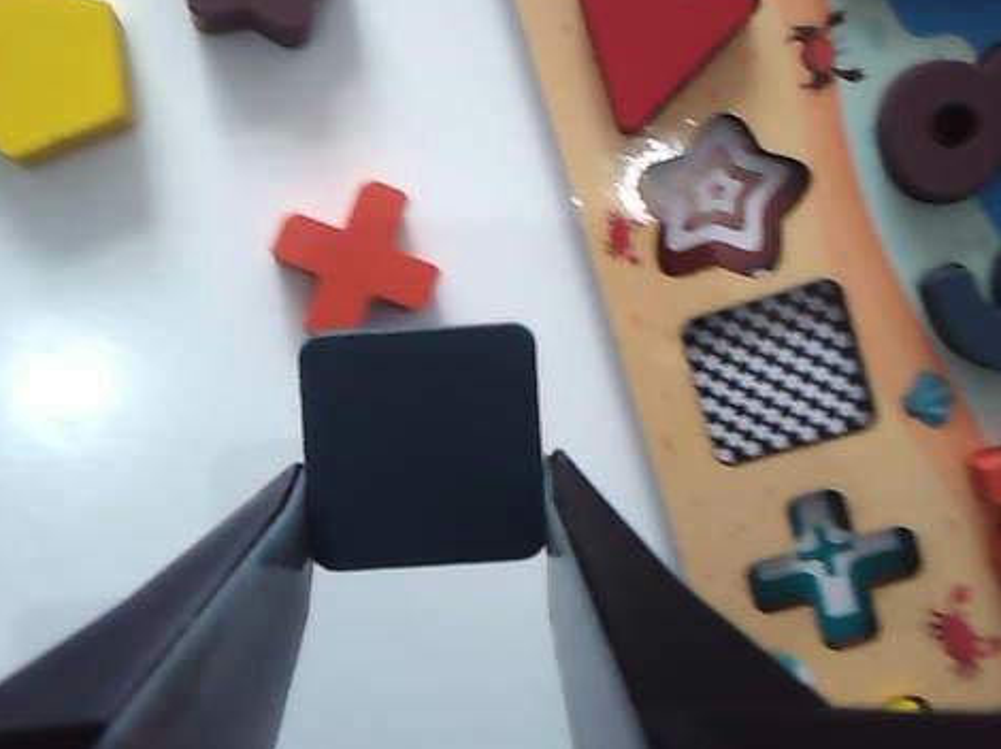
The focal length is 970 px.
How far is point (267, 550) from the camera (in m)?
0.10
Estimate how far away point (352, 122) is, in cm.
21.1
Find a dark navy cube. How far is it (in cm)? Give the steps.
Position in the image: (422, 445)
Edge pixels: (414, 331), (429, 566)
Size in the image = sqrt((429 - 414)^2 + (566 - 331)^2) = 235 px
Real size: about 2.8 cm
Distance from the camera = focal length * real size / size in the image = 970 * 2.8 / 235 = 11.6 cm
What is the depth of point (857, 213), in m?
0.20
